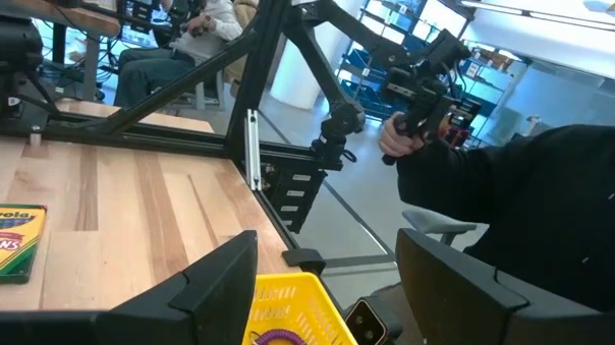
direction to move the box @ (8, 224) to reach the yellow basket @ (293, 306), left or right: right
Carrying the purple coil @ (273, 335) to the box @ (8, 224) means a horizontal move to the left in the frame.
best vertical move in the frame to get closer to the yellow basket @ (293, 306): down
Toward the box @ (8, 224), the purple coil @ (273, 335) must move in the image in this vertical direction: up.
